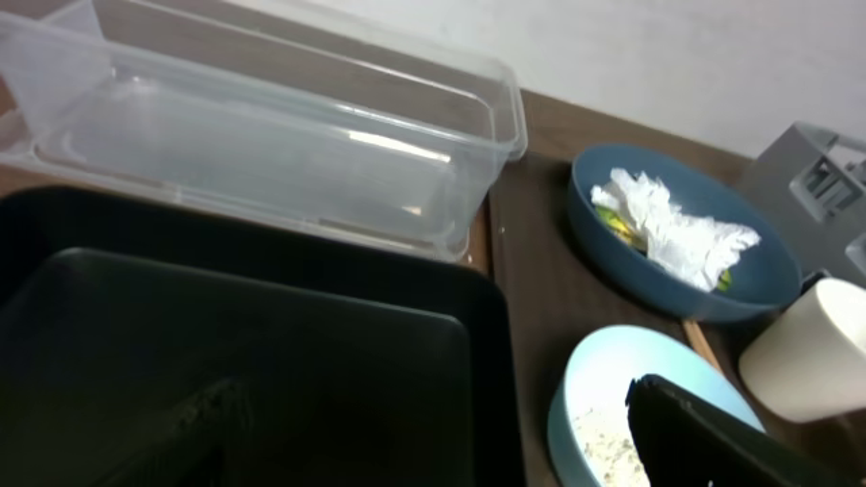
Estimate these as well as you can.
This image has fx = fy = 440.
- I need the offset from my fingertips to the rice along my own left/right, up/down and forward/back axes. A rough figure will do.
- Right: 10 centimetres, down: 14 centimetres, forward: 11 centimetres.
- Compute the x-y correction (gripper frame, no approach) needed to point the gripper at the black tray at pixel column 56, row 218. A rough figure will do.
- Left: 21 centimetres, down: 2 centimetres.
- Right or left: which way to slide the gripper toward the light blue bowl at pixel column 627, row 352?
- Right.
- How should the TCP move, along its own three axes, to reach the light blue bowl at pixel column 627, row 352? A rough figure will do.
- Right: 12 centimetres, down: 11 centimetres, forward: 15 centimetres.
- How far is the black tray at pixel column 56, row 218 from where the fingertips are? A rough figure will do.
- 26 centimetres.
